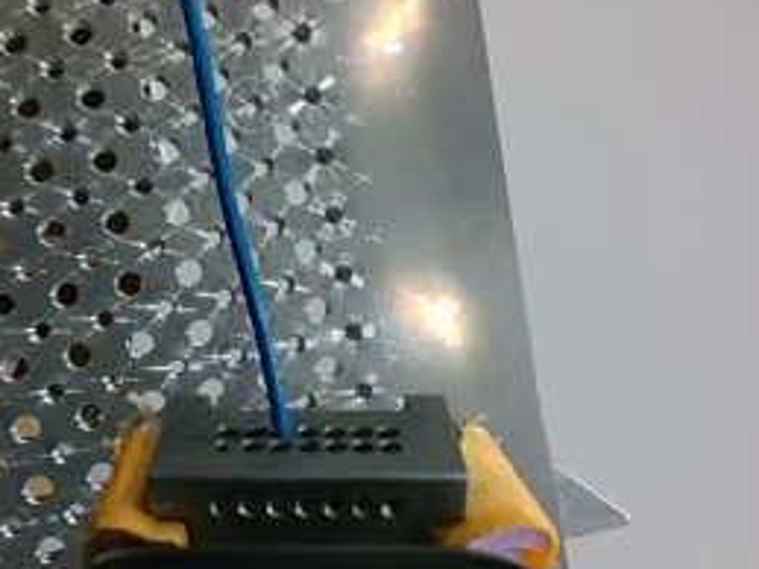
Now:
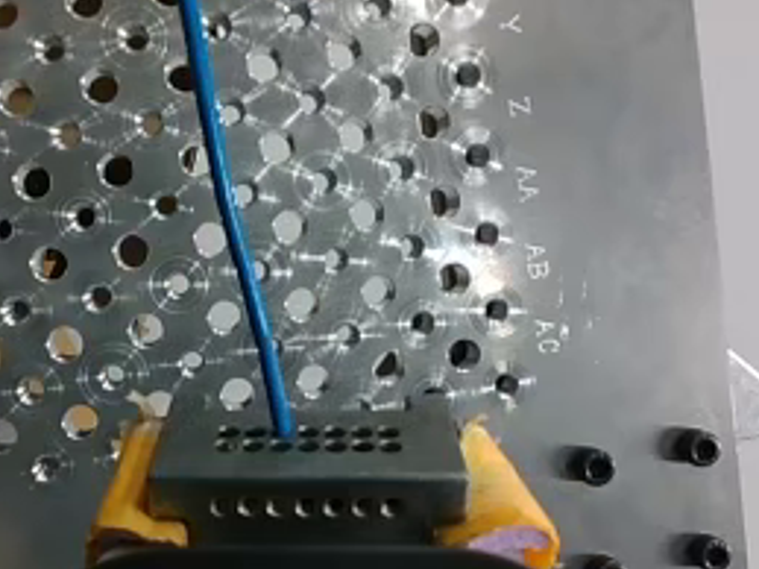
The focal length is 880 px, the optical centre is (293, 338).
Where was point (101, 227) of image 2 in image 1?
[53, 338]
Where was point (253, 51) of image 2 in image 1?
[170, 201]
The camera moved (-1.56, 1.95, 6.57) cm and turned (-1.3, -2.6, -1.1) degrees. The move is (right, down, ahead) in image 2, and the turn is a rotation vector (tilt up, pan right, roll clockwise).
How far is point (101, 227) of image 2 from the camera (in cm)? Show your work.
In image 1: (53, 338)
Lens distortion: small
Corrected for the turn = (53, 338) rotated by (1.3, 2.6, 1.1) degrees = (96, 314)
Parallax in y = 314 - 227 = 87 px
Pixels from centre = 314 - 338 = -24 px
Depth = (focal length * move down - pixels from centre * move ahead) / parallax = (880 * 1.95 - (-24) * 6.57) / 87 = (1716 - (-157.68)) / 87 = 1873.68 / 87 = 21.5 cm
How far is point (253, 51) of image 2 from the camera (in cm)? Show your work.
In image 1: (170, 201)
Lens distortion: small
Corrected for the turn = (170, 201) rotated by (1.3, 2.6, 1.1) degrees = (213, 179)
Parallax in y = 179 - 51 = 128 px
Pixels from centre = 179 - 338 = -159 px
Depth = (focal length * move down - pixels from centre * move ahead) / parallax = (880 * 1.95 - (-159) * 6.57) / 128 = (1716 - (-1044.63)) / 128 = 2760.63 / 128 = 21.6 cm
